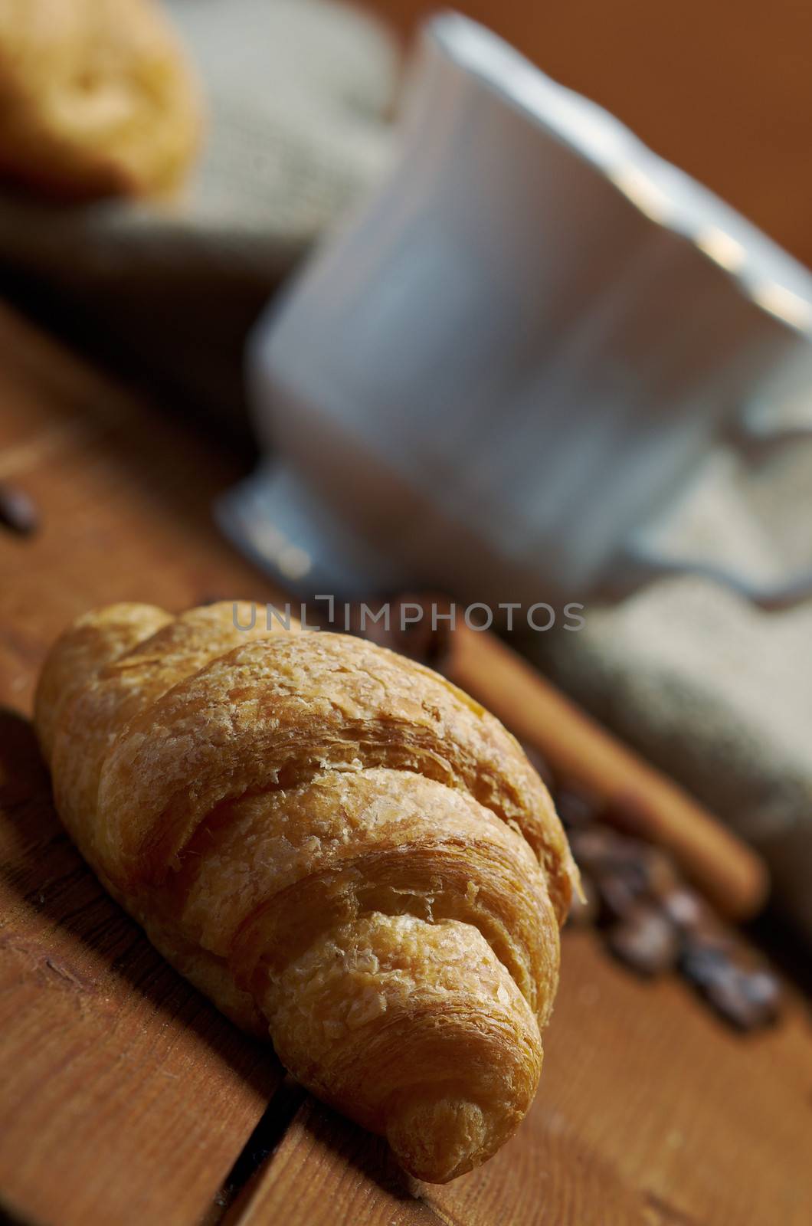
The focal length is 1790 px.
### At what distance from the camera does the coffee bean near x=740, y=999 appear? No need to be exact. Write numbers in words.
Ten inches.

